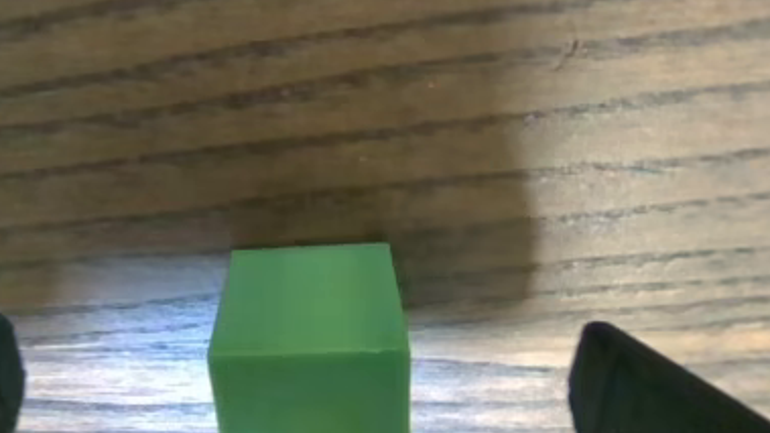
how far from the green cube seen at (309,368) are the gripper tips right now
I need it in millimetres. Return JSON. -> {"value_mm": 14}
